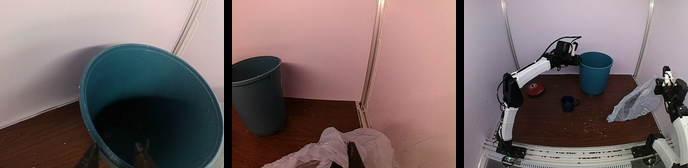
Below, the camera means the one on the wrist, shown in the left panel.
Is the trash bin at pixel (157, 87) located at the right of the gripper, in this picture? yes
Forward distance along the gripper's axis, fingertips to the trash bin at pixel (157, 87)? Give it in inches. 7.6
